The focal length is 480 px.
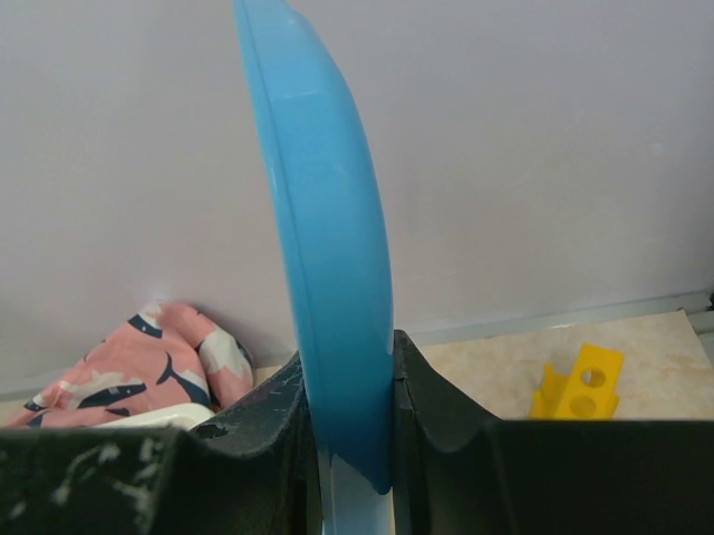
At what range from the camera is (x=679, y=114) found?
0.426 meters

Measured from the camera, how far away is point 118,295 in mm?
641

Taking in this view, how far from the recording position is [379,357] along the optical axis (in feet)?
0.302

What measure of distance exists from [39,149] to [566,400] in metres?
0.568

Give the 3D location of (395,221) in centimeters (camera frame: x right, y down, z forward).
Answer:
(4.3, -5.0, 52.6)

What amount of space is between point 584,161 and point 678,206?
0.131 meters

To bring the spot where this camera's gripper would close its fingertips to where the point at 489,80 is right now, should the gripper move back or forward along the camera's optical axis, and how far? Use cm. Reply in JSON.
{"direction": "forward", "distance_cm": 26.6}

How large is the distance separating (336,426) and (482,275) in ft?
1.717

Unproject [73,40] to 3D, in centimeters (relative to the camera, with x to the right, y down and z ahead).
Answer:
(-23.9, -19.2, 41.4)

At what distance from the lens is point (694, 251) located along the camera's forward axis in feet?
1.762

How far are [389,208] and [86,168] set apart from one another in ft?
1.037

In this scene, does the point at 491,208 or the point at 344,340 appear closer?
the point at 344,340

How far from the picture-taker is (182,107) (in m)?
0.450

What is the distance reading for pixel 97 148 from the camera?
19.17 inches

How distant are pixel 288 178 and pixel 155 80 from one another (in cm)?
41.6

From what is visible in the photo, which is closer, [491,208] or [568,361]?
[491,208]

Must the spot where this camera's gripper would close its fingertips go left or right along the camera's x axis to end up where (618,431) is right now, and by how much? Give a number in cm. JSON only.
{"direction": "right", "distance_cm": 1.6}

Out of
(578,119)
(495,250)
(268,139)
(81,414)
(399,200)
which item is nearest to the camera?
(268,139)

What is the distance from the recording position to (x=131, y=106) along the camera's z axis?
45.3cm

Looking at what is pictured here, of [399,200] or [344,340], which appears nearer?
[344,340]

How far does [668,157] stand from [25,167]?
651 mm

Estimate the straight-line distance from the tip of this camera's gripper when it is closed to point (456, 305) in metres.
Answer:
0.483

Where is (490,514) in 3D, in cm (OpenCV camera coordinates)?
(0.8, 1.5, 3.0)

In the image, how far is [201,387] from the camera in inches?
23.46

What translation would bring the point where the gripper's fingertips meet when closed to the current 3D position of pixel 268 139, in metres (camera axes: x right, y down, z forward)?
(-0.017, -0.044, -0.065)

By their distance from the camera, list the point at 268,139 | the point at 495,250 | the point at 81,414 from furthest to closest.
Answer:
the point at 81,414 → the point at 495,250 → the point at 268,139

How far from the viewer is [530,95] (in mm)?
421
